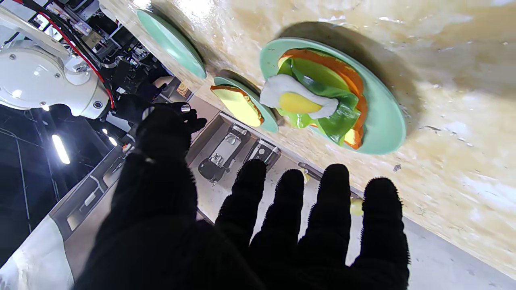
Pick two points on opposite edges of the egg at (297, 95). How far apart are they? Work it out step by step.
Actual size ≈ 7.7 cm
Edges: (263, 86), (337, 106)
Size in pixels = √((337 − 263)² + (106 − 86)²) = 77 px
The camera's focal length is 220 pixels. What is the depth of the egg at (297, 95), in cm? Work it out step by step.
Distance = focal length × actual size / size in pixels = 220 × 7.7 / 77 = 22.0 cm
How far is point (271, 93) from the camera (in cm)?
22.7
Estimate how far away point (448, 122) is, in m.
0.18
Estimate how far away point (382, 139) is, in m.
0.24
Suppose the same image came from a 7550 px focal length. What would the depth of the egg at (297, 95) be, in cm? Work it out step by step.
Distance = focal length × actual size / size in pixels = 7550 × 7.7 / 77 = 755.0 cm
